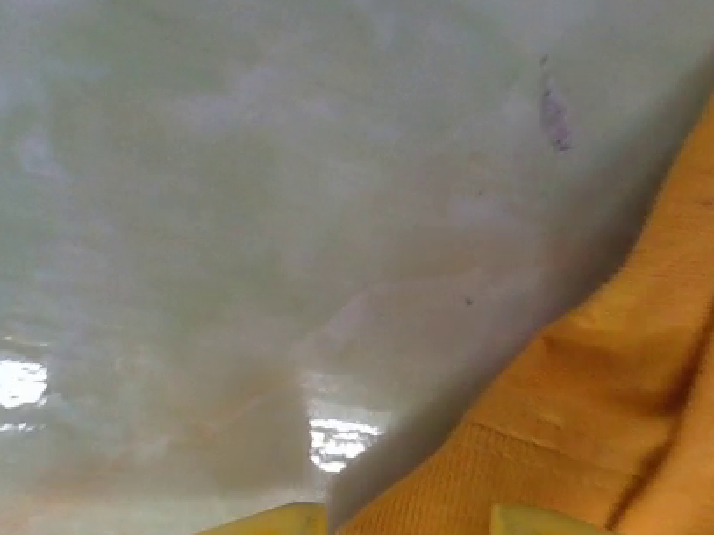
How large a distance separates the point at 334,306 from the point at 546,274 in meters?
0.030

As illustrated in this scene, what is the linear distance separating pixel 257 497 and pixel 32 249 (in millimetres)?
46

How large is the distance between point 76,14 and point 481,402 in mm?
70

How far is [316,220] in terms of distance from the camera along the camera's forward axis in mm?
87

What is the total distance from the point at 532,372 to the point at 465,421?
12 millimetres

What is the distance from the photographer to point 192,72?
0.078m

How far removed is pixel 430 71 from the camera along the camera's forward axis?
0.082 meters

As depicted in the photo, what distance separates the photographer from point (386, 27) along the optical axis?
0.261ft

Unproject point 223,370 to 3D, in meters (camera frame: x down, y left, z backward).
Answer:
(0.014, 0.018, -0.093)

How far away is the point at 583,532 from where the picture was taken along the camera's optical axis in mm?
77

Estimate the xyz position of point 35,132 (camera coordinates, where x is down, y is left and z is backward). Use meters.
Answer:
(-0.015, 0.035, -0.078)

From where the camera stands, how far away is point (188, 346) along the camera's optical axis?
0.297 feet

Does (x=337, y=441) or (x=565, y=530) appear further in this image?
(x=337, y=441)

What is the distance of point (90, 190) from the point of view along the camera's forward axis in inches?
3.21

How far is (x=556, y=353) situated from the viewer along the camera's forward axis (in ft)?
0.312

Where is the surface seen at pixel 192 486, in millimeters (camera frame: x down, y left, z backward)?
(31, 23, -98)

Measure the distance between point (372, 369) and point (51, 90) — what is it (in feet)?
0.171

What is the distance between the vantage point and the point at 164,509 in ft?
0.325

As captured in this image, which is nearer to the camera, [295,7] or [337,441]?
[295,7]

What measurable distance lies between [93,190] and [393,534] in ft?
0.205
